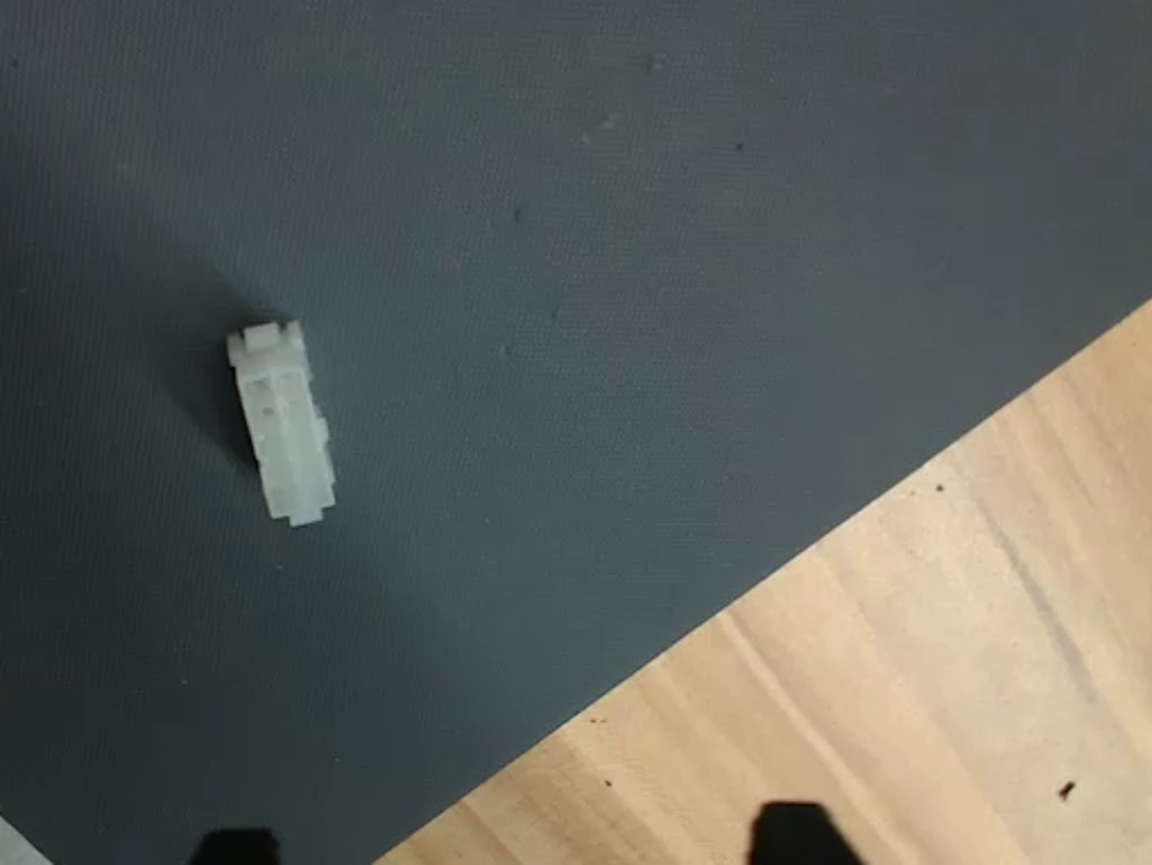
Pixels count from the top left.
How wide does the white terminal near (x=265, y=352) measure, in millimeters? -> Around 10 mm
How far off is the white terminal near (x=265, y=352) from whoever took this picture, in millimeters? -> Around 204 mm
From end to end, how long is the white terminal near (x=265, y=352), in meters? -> Around 0.030 m
